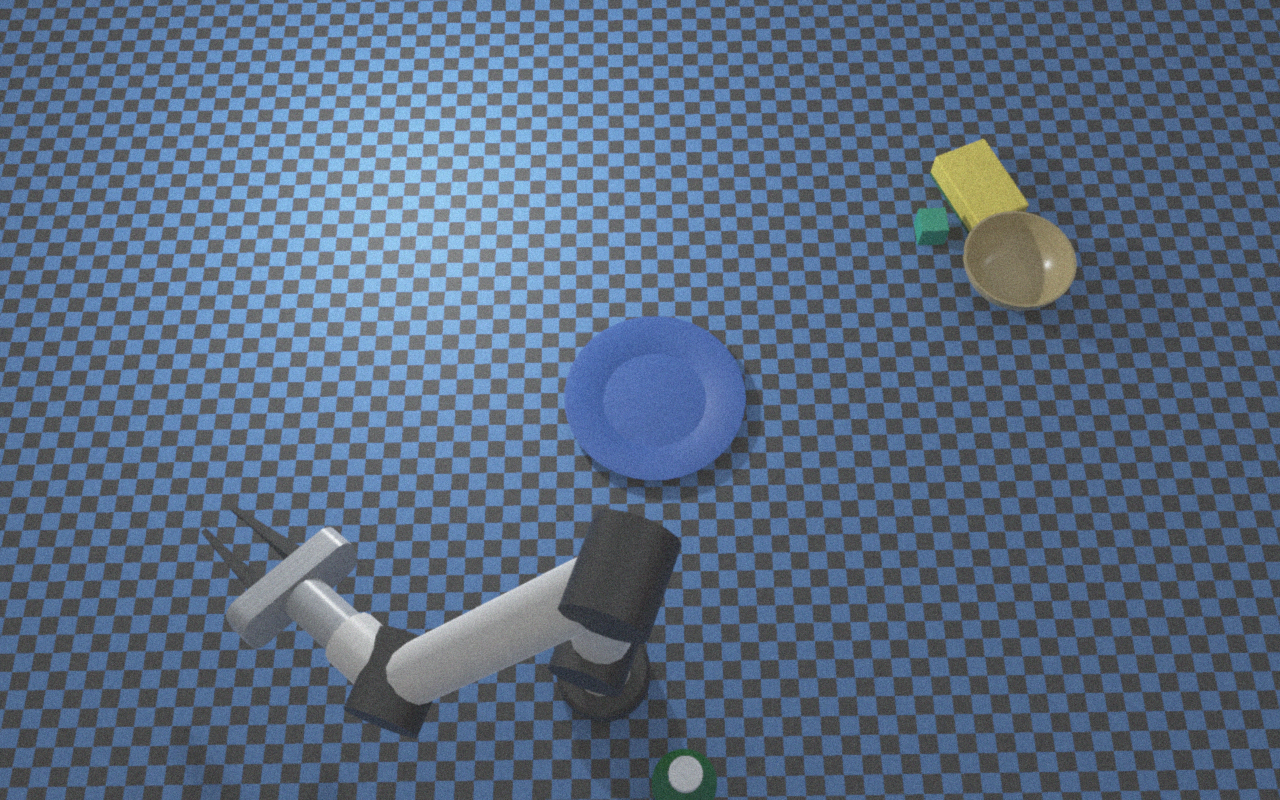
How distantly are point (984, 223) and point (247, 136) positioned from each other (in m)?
0.925

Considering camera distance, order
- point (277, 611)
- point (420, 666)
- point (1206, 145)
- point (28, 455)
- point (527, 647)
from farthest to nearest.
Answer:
point (1206, 145) → point (28, 455) → point (277, 611) → point (420, 666) → point (527, 647)

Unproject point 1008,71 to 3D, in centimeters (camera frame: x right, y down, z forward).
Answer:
(47.9, -42.7, 165.9)

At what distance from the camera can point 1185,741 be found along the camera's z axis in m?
1.296

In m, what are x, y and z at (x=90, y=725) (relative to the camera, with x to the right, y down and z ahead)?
(-0.567, 0.336, 1.316)

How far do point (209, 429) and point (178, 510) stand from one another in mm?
100

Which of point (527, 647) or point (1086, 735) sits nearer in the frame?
point (527, 647)

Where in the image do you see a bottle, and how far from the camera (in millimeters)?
(684, 777), 1122 millimeters

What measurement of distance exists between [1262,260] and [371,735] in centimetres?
116.7

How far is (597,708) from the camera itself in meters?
1.282

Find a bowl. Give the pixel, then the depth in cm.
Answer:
[1019,260], 153.3 cm

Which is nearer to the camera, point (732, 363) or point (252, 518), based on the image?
point (252, 518)

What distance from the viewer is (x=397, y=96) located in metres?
1.653

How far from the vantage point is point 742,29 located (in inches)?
66.68

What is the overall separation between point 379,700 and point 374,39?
0.941 meters

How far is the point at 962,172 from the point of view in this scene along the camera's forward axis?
1549 mm

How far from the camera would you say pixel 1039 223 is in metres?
1.510

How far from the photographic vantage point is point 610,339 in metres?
1.485

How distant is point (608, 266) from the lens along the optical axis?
60.68 inches
